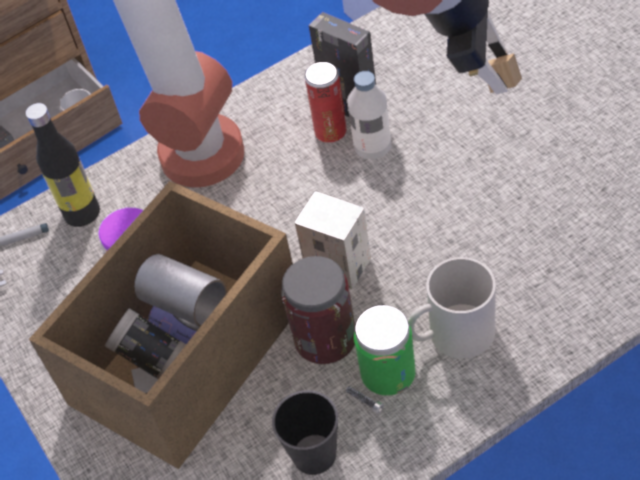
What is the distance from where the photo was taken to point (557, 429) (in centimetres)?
246.2

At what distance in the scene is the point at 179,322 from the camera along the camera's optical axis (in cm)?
156.6

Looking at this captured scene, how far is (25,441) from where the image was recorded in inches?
102.44

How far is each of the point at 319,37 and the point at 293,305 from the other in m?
0.483

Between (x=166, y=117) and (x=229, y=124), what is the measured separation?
16.0 cm

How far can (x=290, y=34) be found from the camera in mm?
3337

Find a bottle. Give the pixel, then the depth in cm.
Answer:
[369,118], 173.4 cm

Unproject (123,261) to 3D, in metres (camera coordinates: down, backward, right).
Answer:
(0.029, -1.556, -0.268)

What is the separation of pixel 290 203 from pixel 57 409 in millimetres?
471

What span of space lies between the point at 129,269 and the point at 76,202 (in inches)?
8.96

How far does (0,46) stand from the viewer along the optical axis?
9.674 ft

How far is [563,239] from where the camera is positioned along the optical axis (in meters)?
1.667

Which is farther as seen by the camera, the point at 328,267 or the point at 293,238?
the point at 293,238

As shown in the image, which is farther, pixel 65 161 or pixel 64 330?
pixel 65 161

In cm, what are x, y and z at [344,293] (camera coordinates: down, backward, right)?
(7.0, -149.9, 3.2)

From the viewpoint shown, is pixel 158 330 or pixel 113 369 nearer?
pixel 158 330

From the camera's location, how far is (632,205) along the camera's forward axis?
66.53 inches

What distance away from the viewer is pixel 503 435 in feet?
4.947
